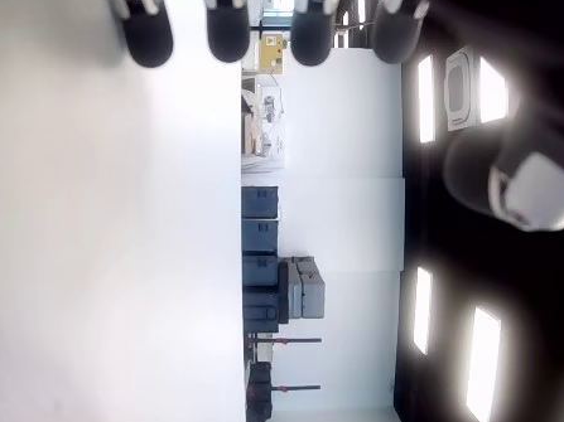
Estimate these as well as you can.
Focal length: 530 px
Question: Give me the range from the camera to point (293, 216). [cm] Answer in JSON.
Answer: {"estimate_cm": 356.2}

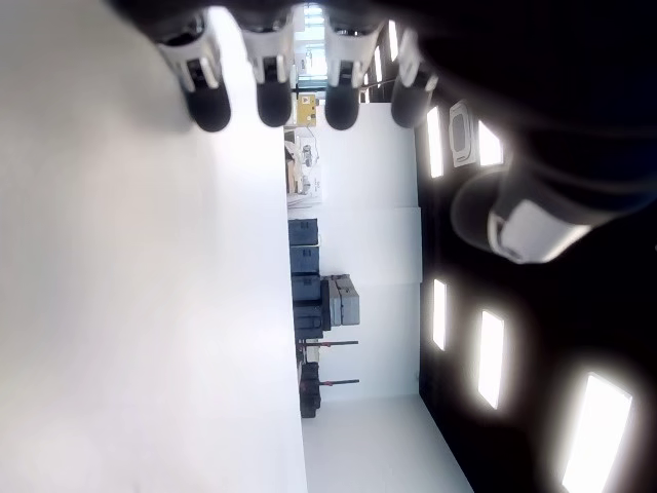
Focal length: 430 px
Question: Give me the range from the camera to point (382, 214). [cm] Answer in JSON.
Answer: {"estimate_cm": 361.7}

